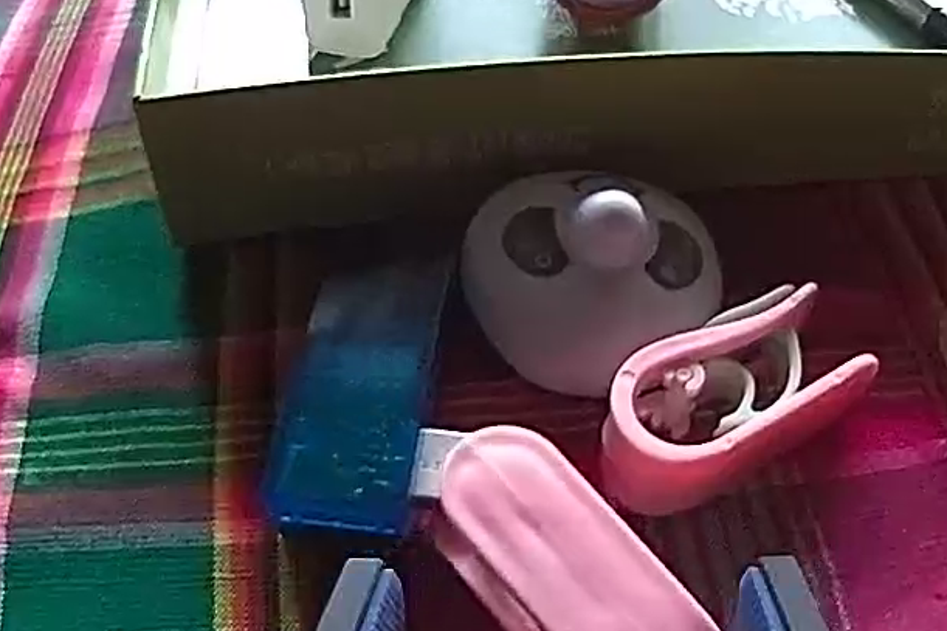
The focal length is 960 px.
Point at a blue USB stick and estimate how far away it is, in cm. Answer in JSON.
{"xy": [358, 402], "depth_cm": 14.0}
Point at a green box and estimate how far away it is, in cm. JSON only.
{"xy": [661, 131], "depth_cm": 17.4}
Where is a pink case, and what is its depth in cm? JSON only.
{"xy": [568, 603], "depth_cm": 11.5}
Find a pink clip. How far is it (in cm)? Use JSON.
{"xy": [723, 394], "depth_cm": 14.7}
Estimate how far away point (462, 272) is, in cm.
16.0
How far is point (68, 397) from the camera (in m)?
0.153
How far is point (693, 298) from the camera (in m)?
0.159
